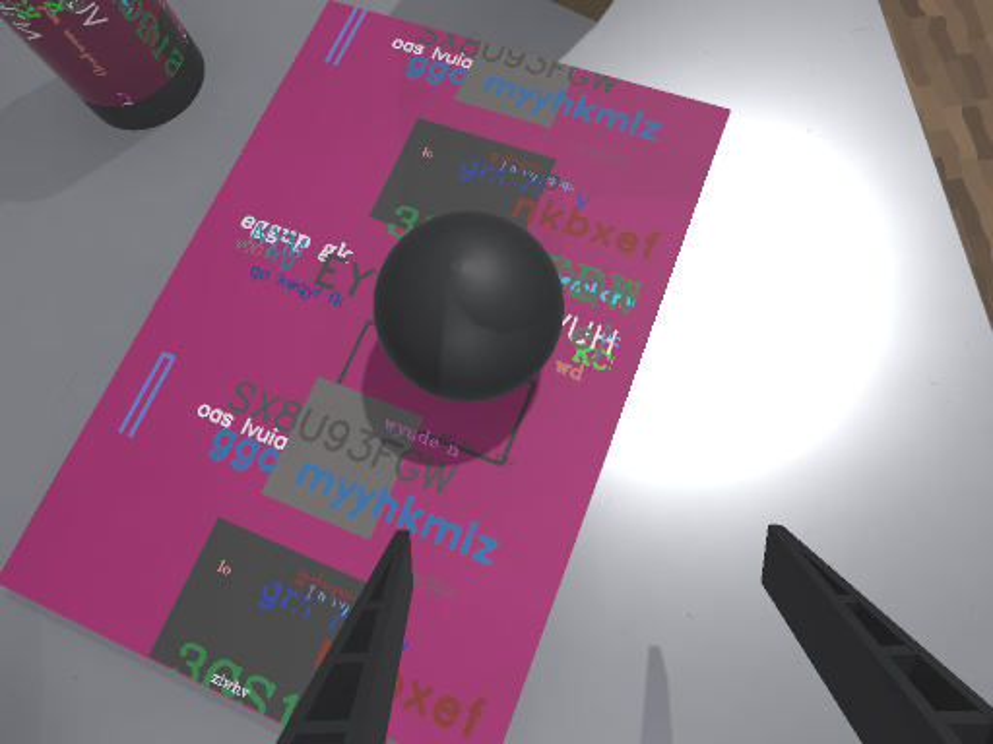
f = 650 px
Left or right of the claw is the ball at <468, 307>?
Left

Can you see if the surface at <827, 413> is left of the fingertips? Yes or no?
No

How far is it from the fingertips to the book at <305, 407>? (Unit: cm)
Approx. 11.6 cm

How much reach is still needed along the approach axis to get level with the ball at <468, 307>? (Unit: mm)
Approx. 37 mm

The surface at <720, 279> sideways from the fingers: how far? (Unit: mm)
Right: 61 mm

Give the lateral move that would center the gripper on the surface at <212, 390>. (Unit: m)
Left: 0.118 m

